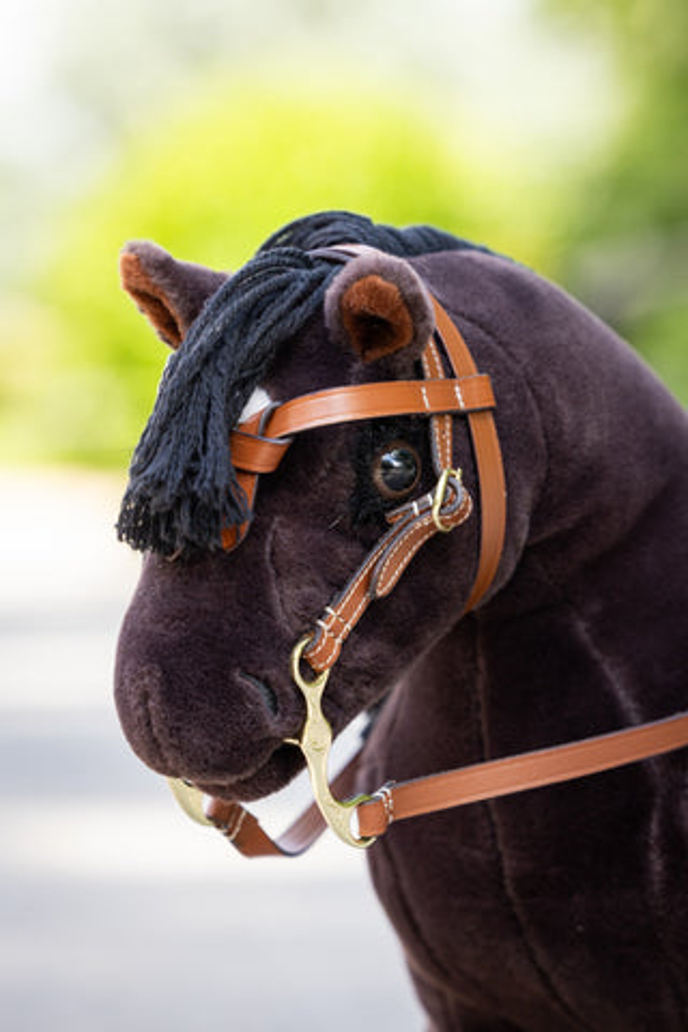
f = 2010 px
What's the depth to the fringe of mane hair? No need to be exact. 21 inches
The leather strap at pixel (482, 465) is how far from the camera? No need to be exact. 22 inches
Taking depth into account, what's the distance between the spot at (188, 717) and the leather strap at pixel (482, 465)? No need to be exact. 4 inches
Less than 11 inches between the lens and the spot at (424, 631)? no
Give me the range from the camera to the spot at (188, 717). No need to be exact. 20 inches
